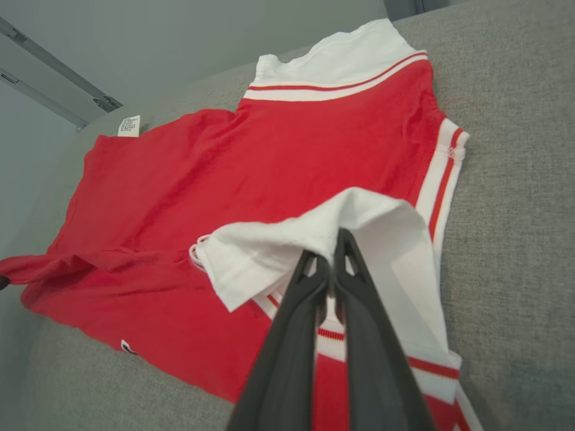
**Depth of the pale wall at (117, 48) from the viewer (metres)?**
Close to 0.783 m.

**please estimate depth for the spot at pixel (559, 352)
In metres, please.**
I'd estimate 0.099 m.

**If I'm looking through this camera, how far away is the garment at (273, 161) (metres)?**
0.215 m, roughly.

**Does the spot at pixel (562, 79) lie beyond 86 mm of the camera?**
yes

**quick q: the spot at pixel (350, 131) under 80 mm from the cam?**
no

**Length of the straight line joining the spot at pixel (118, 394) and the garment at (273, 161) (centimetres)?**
roughly 21.1 cm

